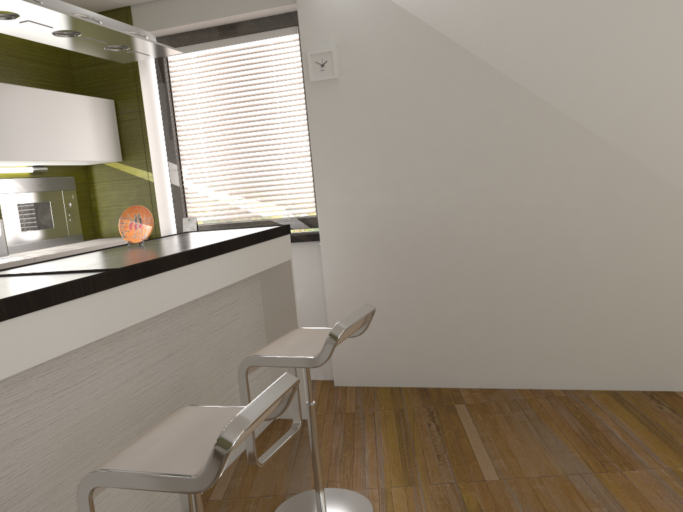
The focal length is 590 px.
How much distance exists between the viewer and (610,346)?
3.39m

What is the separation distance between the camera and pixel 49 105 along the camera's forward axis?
3624 mm

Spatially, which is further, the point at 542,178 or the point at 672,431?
the point at 542,178

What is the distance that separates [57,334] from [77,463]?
58cm

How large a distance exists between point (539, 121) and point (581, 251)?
777mm

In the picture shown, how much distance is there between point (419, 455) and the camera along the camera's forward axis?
2.86 m

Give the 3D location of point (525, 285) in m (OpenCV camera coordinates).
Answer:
(1.08, 0.17, 3.48)

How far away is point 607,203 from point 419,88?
1251mm

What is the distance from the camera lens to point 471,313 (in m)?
3.59

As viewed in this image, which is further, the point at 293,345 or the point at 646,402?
the point at 646,402

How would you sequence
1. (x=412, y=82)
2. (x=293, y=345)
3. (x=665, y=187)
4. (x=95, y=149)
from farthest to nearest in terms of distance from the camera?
(x=95, y=149), (x=412, y=82), (x=665, y=187), (x=293, y=345)

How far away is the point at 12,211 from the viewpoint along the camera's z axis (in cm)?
371

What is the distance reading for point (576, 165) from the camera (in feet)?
10.8

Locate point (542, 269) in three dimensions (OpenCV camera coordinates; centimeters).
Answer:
(117, 8, 344)

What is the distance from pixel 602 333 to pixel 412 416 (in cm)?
119

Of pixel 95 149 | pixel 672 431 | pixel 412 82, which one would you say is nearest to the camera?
pixel 672 431

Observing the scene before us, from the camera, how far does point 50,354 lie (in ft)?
5.31

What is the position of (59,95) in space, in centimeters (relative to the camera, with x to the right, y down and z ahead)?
(-177, -101, 370)

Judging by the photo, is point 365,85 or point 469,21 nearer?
point 469,21

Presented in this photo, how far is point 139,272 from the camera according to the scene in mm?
2003

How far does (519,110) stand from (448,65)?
481 mm

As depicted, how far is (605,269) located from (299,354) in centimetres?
205

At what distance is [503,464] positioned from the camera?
2.70 meters
